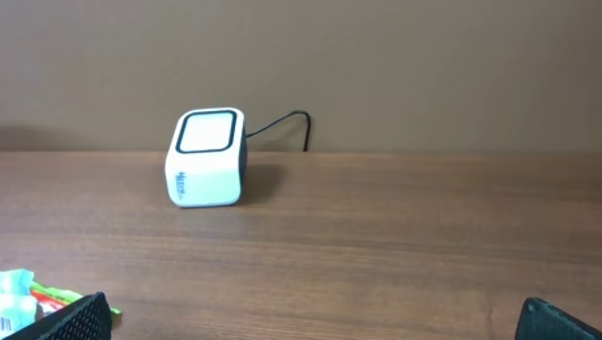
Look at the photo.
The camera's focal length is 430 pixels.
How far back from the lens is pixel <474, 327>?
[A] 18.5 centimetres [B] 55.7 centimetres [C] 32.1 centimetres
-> [C] 32.1 centimetres
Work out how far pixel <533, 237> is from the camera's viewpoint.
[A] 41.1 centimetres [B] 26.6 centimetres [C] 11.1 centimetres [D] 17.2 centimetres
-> [A] 41.1 centimetres
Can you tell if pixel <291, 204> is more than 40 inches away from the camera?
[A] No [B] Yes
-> [A] No
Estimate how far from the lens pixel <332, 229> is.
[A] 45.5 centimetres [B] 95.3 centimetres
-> [A] 45.5 centimetres
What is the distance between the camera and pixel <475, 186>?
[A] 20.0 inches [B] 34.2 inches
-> [A] 20.0 inches
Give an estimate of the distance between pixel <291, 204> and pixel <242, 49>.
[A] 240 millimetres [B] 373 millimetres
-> [A] 240 millimetres
